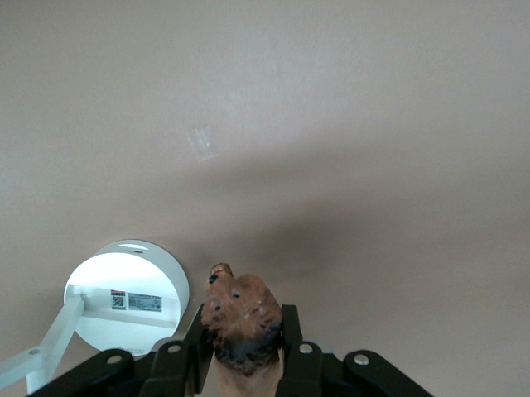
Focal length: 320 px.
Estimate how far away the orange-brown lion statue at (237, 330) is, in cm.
13.4
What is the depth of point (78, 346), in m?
0.37
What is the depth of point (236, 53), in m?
0.30
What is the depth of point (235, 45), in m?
0.29
